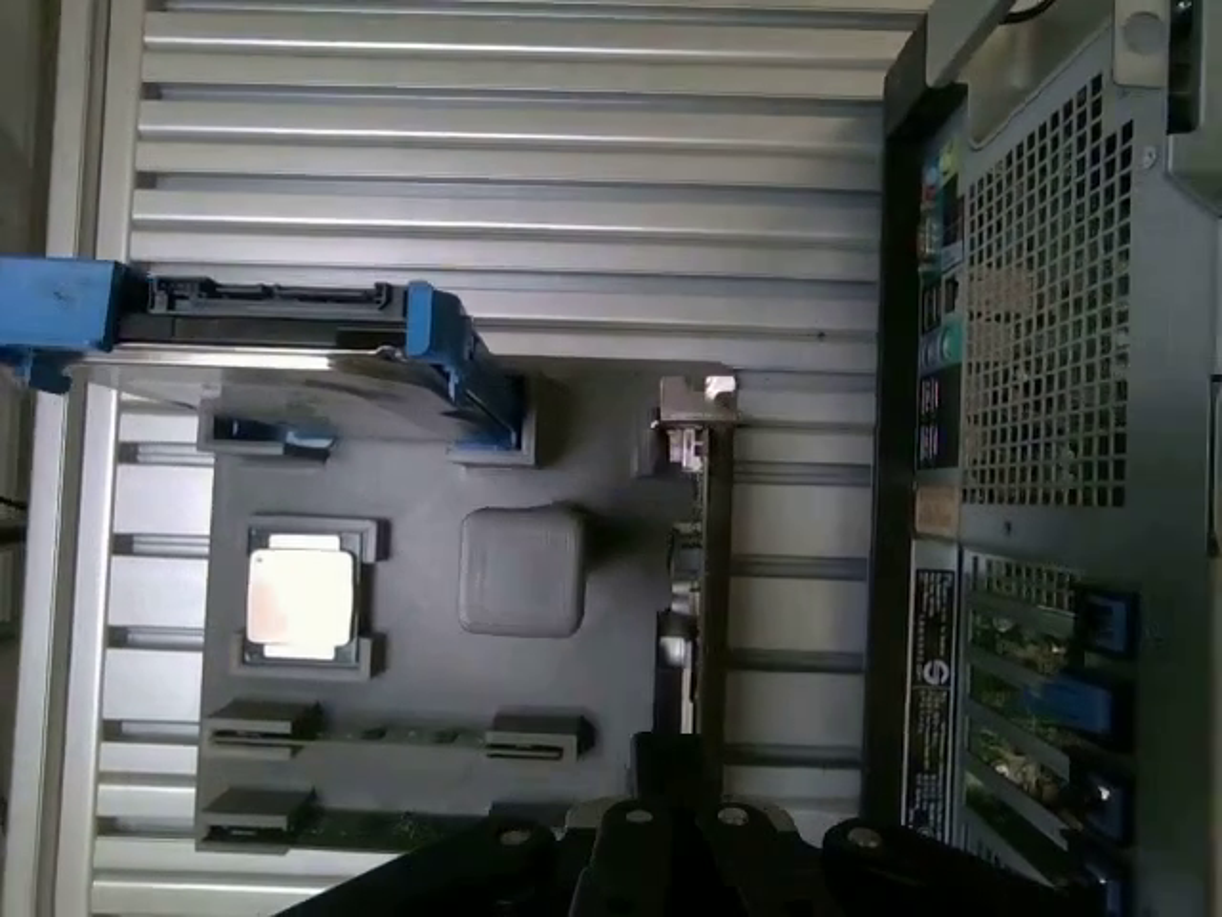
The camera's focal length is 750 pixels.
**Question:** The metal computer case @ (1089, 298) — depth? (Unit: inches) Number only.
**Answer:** 7.6

